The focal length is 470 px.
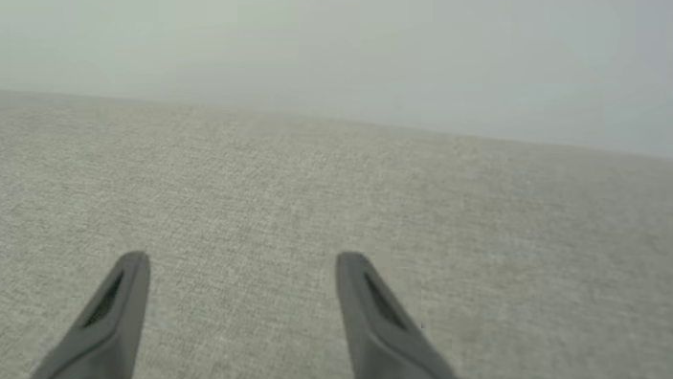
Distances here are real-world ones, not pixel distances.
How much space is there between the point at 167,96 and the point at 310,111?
16.3 centimetres

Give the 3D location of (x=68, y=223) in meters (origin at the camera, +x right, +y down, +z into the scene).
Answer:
(-0.110, 0.013, 0.176)

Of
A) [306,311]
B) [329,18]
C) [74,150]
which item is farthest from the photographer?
[329,18]

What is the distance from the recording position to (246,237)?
177 millimetres

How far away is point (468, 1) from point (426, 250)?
0.977 feet

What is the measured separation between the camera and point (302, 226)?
185 mm

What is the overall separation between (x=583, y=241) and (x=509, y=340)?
65mm

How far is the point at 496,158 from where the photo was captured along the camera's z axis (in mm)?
257

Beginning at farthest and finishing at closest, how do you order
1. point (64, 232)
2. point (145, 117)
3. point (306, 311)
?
point (145, 117) → point (64, 232) → point (306, 311)

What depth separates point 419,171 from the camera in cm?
23.5

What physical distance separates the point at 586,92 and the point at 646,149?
0.245 ft

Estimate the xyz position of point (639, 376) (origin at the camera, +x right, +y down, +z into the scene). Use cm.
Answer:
(8.2, 5.1, 13.8)

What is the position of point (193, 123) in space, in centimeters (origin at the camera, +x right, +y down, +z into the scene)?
(-8.6, -4.1, 27.8)

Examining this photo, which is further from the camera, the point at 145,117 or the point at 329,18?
the point at 329,18

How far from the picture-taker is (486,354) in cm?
13.9

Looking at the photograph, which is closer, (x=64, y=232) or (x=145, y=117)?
(x=64, y=232)

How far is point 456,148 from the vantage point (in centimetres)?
26.7

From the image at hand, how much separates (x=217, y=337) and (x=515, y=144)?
0.21 meters

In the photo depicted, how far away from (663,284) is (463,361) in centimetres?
8.2

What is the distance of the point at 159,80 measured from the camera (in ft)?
1.63

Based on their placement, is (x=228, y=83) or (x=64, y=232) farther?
(x=228, y=83)

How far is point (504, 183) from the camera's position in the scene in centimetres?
22.9

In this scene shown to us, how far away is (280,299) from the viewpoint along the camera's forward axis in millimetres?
150
